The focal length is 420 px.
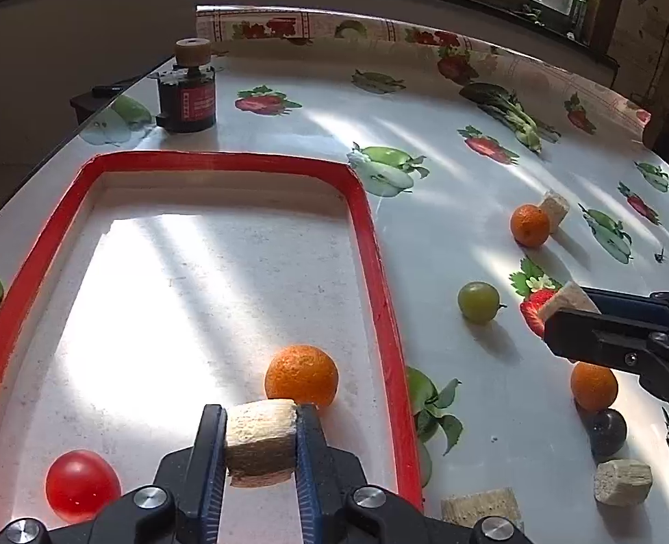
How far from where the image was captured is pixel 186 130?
0.384 metres

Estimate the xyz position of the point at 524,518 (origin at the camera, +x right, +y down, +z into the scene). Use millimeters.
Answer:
(106, 122, 177)

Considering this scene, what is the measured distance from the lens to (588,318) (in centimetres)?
13.9

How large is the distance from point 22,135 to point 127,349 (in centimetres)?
188.9

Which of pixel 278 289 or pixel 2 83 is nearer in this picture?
pixel 278 289

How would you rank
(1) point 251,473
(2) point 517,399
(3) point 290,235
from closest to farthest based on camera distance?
(1) point 251,473 < (2) point 517,399 < (3) point 290,235

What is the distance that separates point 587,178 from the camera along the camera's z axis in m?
0.494

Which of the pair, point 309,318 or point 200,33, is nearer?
point 309,318

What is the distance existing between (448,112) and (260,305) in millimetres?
426

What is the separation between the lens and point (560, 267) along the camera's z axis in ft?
1.088

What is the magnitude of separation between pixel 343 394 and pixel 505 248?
201 millimetres

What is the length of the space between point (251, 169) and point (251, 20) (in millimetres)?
346

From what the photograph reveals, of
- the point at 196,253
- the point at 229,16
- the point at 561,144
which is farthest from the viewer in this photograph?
the point at 561,144

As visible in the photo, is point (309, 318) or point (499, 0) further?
point (499, 0)

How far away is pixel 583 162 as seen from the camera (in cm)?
53.2

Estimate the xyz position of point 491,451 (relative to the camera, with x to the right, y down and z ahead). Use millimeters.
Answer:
(89, 93, 203)

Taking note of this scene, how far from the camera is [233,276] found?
0.834ft

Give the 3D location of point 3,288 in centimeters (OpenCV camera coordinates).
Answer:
(-20.9, 0.6, 20.9)

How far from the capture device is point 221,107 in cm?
43.7

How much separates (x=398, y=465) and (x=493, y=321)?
136 millimetres

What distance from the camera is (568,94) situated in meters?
0.661

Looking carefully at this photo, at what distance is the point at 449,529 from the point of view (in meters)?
0.076

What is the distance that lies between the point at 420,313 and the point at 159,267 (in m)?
0.167
